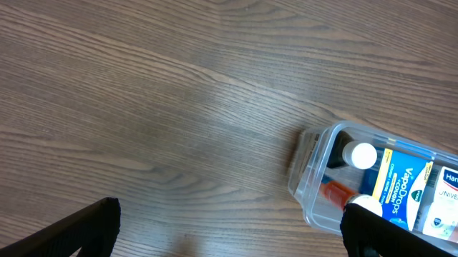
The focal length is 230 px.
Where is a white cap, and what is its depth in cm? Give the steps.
Location: (360, 152)
Edge pixels: (357, 167), (361, 143)
Size in the image = sqrt((361 - 357)**2 + (167 - 143)**2) = 24 px
Physical size ~ 2.8 cm
Distance = focal length * physical size / size in the image = 230 * 2.8 / 24 = 26.8 cm
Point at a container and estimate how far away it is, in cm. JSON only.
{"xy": [309, 168], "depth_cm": 28.3}
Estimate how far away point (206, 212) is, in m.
0.357
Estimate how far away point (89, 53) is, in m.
0.327
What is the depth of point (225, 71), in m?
0.347
